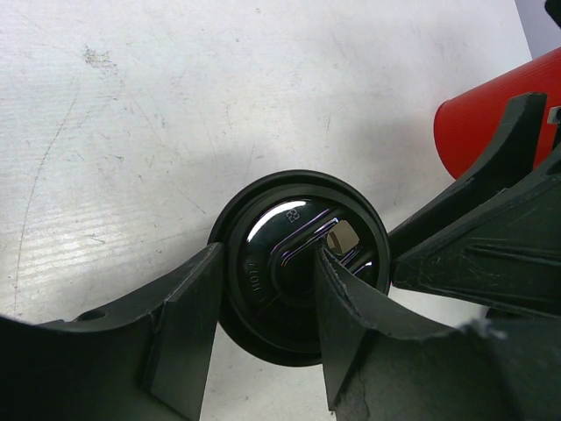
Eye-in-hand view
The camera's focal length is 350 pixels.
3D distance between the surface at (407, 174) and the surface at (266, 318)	10.1 inches
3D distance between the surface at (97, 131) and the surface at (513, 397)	9.5 inches
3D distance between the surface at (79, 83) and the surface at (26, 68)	1.1 inches
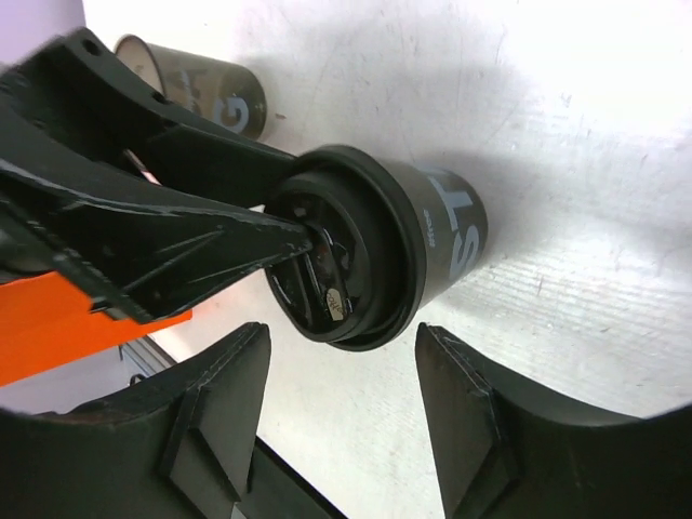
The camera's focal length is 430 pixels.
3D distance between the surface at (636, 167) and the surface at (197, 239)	7.4 inches
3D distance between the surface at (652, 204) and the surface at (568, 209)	1.3 inches
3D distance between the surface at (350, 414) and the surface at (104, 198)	10.7 inches
